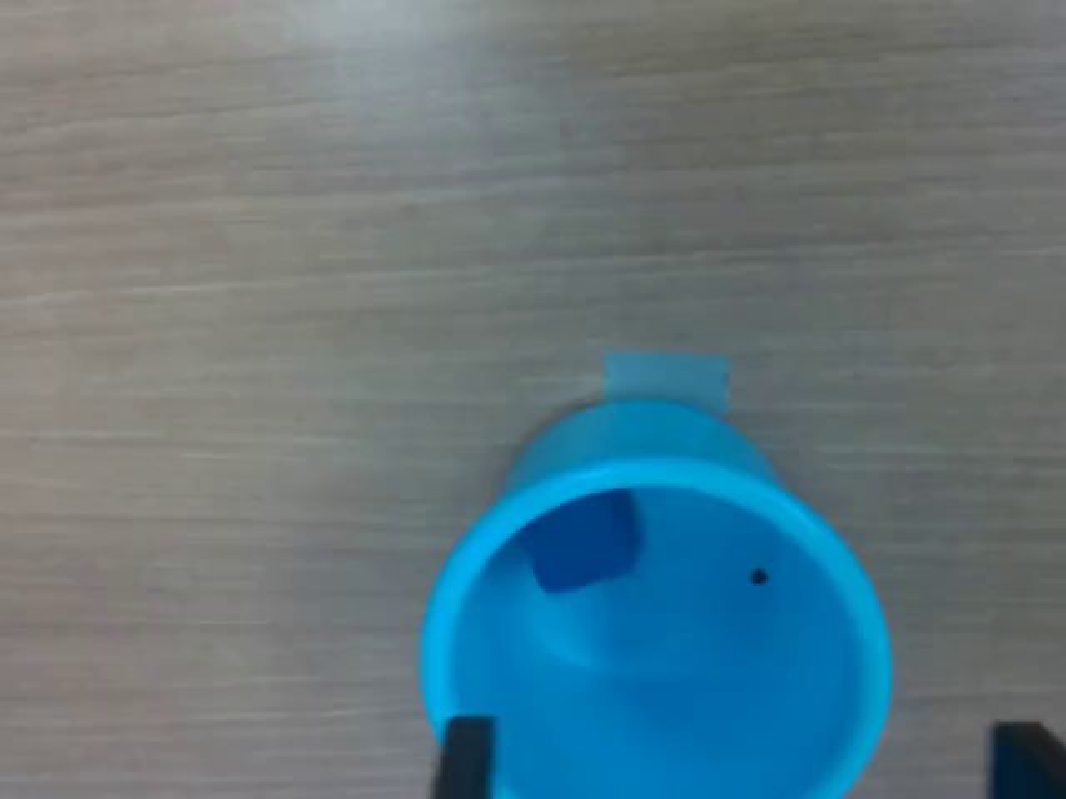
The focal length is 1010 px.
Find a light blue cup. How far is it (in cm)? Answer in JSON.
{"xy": [717, 665], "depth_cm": 28.0}
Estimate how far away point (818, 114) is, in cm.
25.2
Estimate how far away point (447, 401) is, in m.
0.280
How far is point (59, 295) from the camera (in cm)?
27.8
